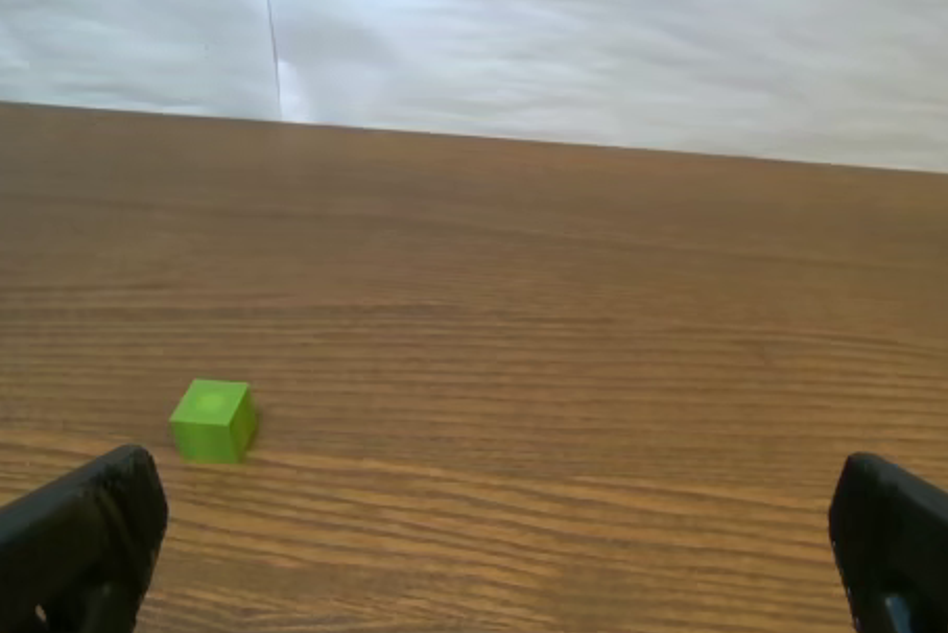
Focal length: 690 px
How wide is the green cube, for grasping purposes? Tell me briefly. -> The green cube measures 3.6 cm across.
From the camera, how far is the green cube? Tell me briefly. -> From the lens, the green cube is about 30.6 cm away.
